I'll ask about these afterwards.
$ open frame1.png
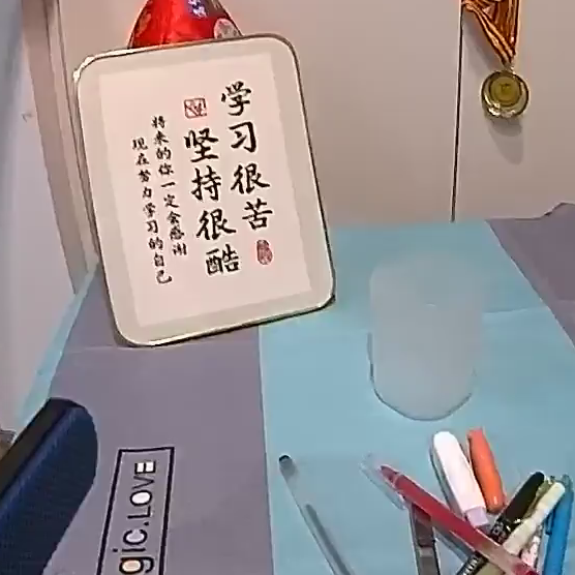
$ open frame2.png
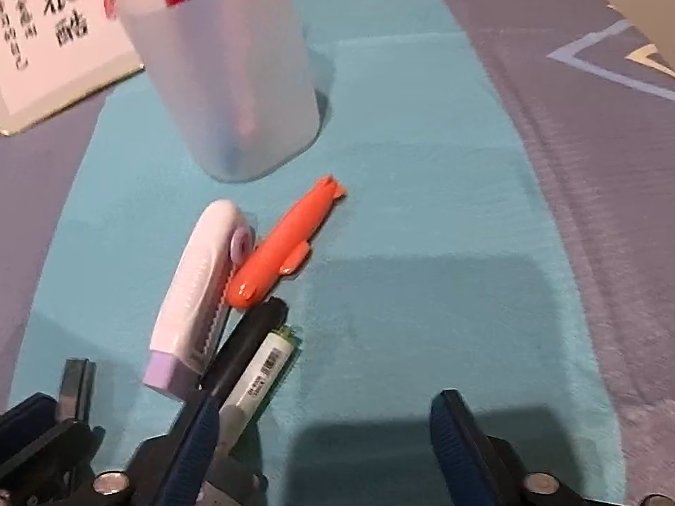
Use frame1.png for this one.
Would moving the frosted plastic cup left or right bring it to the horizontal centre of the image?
Left
